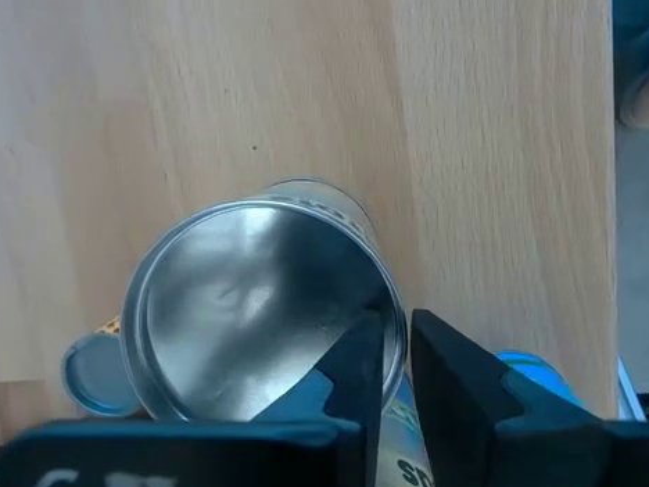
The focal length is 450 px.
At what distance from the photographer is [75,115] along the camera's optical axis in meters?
0.345

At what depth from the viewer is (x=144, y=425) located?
0.036 m

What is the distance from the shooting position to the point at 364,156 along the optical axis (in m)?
0.194

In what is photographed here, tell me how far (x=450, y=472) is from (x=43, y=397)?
16.67 inches

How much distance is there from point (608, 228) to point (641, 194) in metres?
1.129

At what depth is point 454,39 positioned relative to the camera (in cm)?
18.3

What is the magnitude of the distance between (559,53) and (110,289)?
35.0cm

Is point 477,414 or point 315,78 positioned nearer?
point 477,414

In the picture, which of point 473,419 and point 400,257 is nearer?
point 473,419

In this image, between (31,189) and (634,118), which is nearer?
(31,189)

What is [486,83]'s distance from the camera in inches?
7.31

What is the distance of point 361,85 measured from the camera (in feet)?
0.618

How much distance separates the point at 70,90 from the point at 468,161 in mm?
301

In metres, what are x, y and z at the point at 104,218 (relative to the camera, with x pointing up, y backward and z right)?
(0.019, -0.360, -0.171)

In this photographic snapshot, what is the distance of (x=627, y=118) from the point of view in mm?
1001

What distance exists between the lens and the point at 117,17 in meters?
0.330

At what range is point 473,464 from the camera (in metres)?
0.062

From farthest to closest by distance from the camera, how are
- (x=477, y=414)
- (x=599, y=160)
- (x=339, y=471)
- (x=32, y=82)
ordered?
1. (x=32, y=82)
2. (x=599, y=160)
3. (x=477, y=414)
4. (x=339, y=471)

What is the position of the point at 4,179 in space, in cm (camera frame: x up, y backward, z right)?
(4.9, -35.7, -24.5)

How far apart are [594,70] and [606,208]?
60mm

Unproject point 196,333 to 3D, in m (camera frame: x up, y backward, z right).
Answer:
(-0.025, -0.126, -0.035)

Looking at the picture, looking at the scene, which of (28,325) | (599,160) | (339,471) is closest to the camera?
(339,471)

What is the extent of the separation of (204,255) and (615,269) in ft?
0.594
